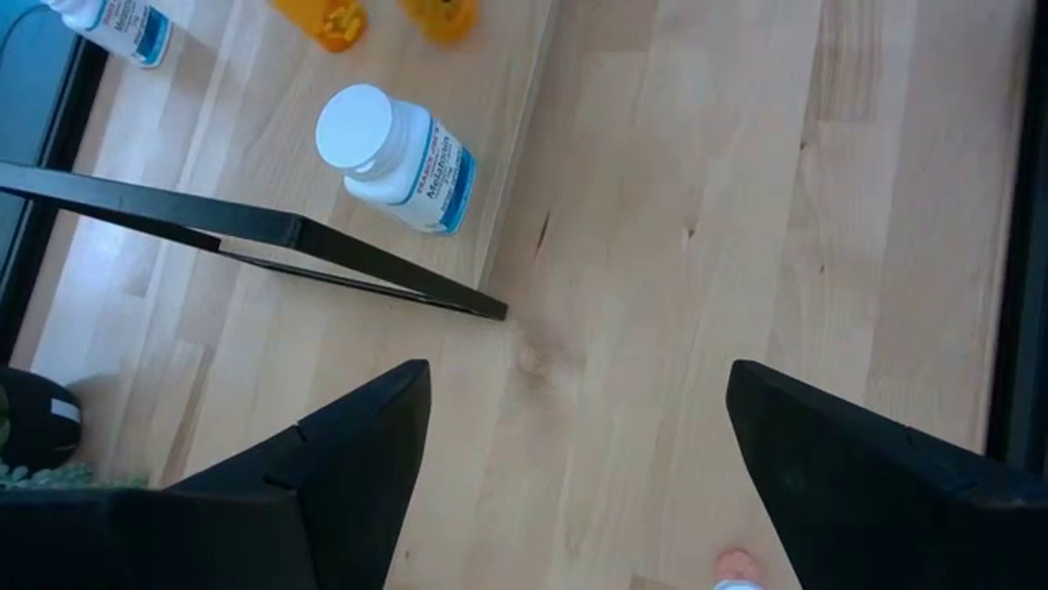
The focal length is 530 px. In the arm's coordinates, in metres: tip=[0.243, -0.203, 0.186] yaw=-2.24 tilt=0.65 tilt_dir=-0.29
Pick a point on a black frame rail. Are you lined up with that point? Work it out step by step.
Black frame rail: at (169, 213)
Where the gripper would land if lowered straight down: (644, 420)
Offset right in the picture ≈ -0.145 m
Offset up in the picture ≈ 0.066 m
Picture right, in the arm's axes = (cos(yaw), sin(yaw)) = (cos(-2.24), sin(-2.24)) = (-0.620, -0.784)
Picture up, in the arm's axes = (-sin(yaw), cos(yaw)) = (0.784, -0.620)
Move = offset right × picture right + offset up × picture up = -0.145 × (-0.620, -0.784) + 0.066 × (0.784, -0.620) = (0.142, 0.073) m
Goal = tip + move = (0.243, -0.203) + (0.142, 0.073) = (0.385, -0.130) m
Distance to move = √(0.142² + 0.073²) = 0.160 m
Lined up (within 0.02 m)? 0.160 ≥ 0.02, so no
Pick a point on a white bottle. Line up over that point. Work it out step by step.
White bottle: at (405, 164)
Where the gripper would land if lowered straight down: (644, 420)
Offset right in the picture ≈ -0.094 m
Offset up in the picture ≈ 0.112 m
Picture right, in the arm's axes = (cos(yaw), sin(yaw)) = (cos(-2.24), sin(-2.24)) = (-0.620, -0.784)
Picture up, in the arm's axes = (-sin(yaw), cos(yaw)) = (0.784, -0.620)
Move = offset right × picture right + offset up × picture up = -0.094 × (-0.620, -0.784) + 0.112 × (0.784, -0.620) = (0.146, 0.004) m
Goal = tip + move = (0.243, -0.203) + (0.146, 0.004) = (0.389, -0.199) m
Distance to move = √(0.146² + 0.004²) = 0.146 m
Lined up already (within 0.02 m)? 0.146 ≥ 0.02, so no
